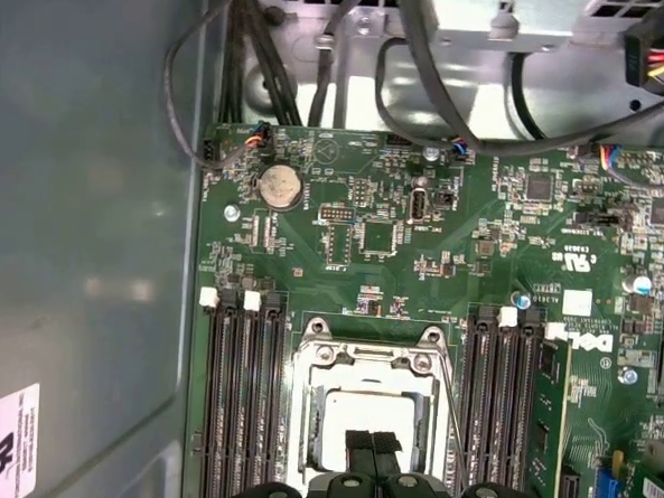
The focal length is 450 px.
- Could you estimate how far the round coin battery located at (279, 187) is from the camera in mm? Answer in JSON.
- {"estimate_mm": 211}
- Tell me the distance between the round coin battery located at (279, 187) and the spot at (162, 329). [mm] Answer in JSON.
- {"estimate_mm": 83}
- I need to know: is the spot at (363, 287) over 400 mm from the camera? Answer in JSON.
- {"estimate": false}
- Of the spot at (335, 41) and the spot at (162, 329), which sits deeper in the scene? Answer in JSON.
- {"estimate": "spot at (335, 41)"}
